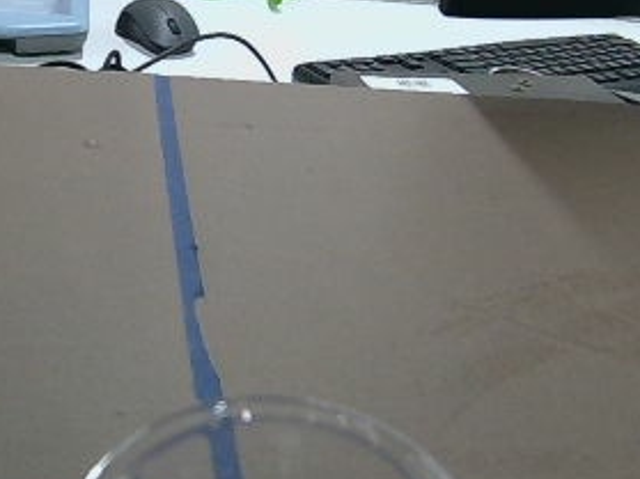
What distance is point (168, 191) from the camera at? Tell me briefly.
Maybe 54.4 centimeters.
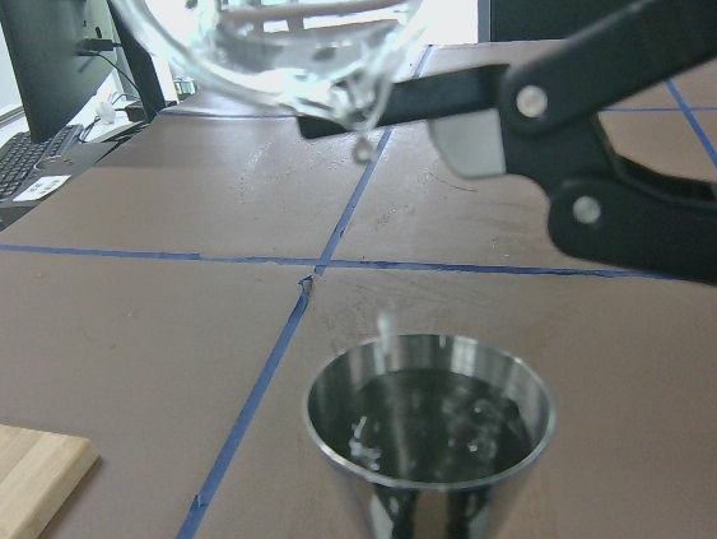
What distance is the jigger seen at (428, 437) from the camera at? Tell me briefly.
Maybe 15.3 centimeters.
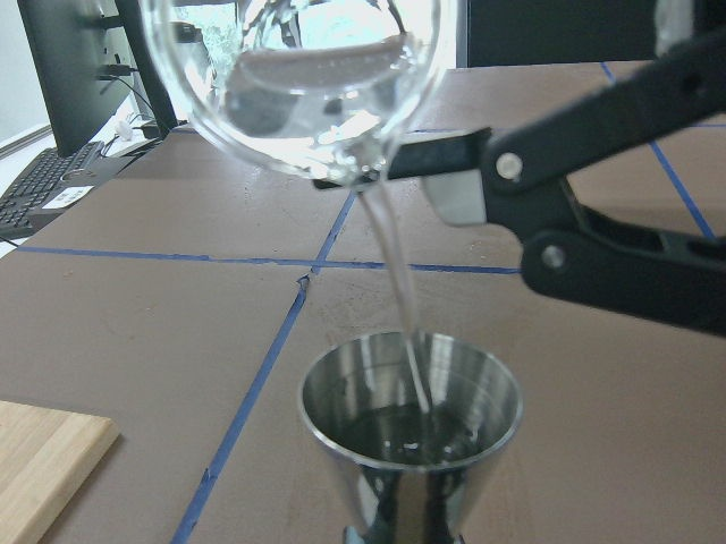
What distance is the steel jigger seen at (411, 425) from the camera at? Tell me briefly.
Maybe 22.6 centimeters.
